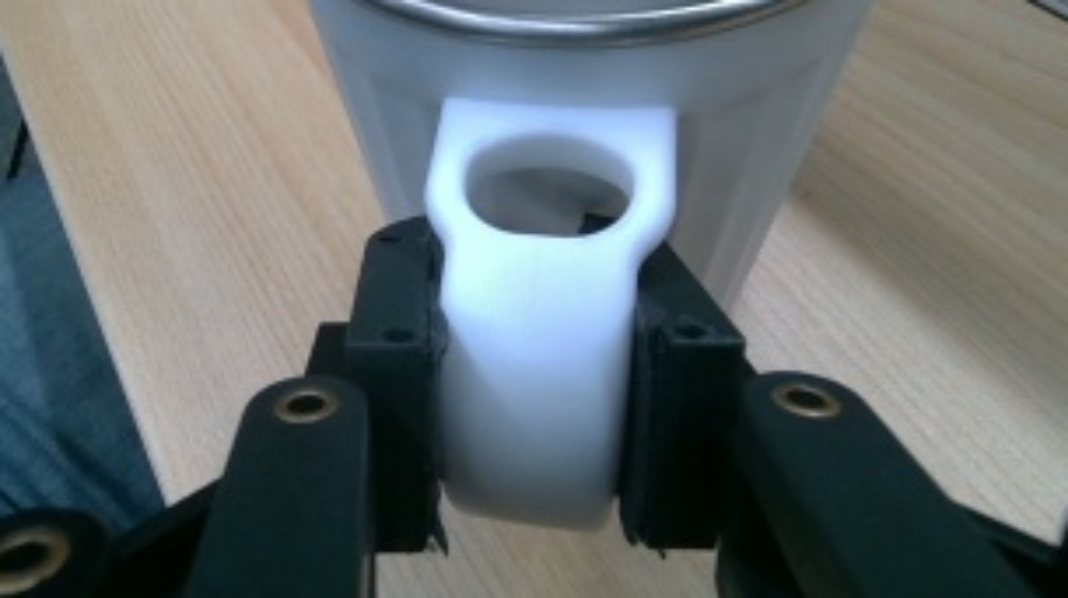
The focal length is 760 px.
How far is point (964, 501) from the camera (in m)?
0.141
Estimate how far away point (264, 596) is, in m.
0.048
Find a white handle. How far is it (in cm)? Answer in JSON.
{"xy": [534, 288], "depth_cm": 7.6}
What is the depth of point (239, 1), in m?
0.250
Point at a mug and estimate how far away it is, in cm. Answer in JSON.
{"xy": [649, 78], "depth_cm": 8.5}
